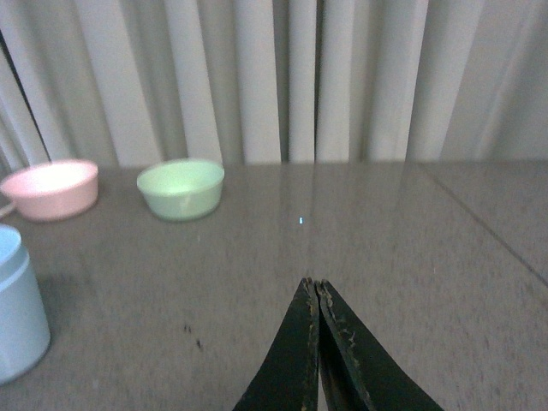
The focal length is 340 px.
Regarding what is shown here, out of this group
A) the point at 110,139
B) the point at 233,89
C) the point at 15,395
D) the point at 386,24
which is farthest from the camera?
the point at 110,139

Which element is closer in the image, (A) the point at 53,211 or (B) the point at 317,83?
(A) the point at 53,211

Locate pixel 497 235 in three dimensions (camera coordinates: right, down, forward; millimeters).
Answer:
(276, 31, 417)

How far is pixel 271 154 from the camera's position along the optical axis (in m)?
0.63

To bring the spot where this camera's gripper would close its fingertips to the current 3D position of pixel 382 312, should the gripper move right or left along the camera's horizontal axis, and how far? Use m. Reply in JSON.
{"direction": "right", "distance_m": 0.091}

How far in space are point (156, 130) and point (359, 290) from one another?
18.67 inches

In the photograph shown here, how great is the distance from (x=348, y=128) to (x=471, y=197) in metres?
0.23

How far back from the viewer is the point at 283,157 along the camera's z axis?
0.66 meters

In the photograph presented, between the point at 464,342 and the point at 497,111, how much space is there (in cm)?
53.4

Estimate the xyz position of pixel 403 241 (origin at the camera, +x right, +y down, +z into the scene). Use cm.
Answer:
(15.5, 3.9, 40.8)

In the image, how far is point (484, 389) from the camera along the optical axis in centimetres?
24.5

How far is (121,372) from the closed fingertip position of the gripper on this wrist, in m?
0.23

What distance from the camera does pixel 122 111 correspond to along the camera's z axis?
23.16 inches

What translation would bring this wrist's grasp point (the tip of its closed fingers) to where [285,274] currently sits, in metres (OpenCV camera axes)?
(0.004, 0.046, 0.259)

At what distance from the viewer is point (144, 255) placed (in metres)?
0.39

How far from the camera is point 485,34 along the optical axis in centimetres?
55.7

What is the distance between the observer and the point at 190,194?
1.411ft

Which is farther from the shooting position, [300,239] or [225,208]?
[225,208]

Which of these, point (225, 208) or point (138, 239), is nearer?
point (138, 239)

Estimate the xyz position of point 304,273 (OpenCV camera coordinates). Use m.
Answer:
(0.032, 0.067, 0.360)

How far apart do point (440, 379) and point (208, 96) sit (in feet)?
1.71

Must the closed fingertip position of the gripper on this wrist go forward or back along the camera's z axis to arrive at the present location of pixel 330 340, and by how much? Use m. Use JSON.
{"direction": "back", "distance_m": 0.027}

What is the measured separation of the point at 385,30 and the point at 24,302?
0.58 m

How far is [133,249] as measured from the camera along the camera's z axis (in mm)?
403

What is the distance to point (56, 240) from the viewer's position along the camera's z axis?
0.42 m

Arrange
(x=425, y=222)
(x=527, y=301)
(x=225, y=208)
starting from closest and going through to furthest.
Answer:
1. (x=527, y=301)
2. (x=425, y=222)
3. (x=225, y=208)

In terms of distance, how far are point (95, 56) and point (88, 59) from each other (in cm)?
3.7
